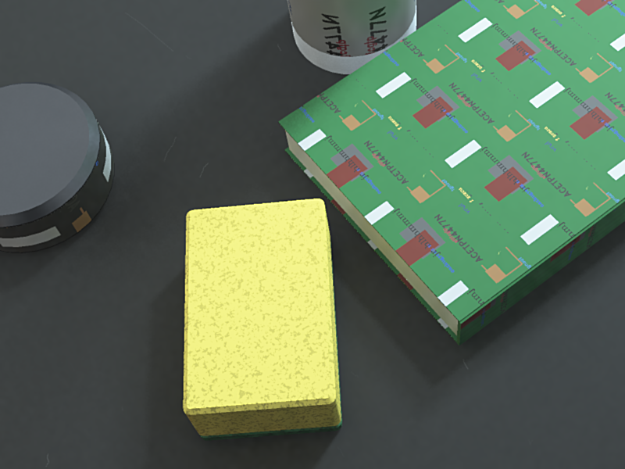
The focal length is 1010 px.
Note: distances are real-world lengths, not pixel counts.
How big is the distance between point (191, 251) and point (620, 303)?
7.76 inches

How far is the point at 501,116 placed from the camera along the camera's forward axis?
1.599 ft

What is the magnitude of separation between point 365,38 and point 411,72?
0.102 ft

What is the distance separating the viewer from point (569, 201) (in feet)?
1.51

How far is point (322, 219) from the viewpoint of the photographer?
457mm

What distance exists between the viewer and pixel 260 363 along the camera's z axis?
0.43 metres

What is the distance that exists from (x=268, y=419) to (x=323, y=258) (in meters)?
0.07

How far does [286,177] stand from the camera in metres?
0.51

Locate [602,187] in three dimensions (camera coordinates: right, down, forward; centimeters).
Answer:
(13.3, -2.2, 46.4)

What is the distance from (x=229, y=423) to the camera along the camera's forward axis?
432 millimetres

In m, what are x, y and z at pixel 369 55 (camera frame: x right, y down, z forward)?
(0.030, -0.093, 0.529)

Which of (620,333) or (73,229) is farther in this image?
(73,229)

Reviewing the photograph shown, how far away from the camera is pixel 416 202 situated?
1.540 feet

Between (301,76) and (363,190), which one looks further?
(301,76)

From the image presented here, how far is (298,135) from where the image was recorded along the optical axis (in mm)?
494

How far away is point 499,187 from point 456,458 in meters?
0.12

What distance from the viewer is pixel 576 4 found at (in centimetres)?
51.5

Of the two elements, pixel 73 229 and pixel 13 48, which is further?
pixel 13 48

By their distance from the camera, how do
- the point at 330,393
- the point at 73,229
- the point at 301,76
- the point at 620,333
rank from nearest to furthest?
the point at 330,393 < the point at 620,333 < the point at 73,229 < the point at 301,76

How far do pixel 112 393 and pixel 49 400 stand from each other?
0.03m

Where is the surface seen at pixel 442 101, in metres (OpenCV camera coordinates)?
(0.063, -0.065, 0.495)

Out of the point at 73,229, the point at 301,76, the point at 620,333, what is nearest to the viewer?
the point at 620,333

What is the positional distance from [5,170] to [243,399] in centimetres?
17.2
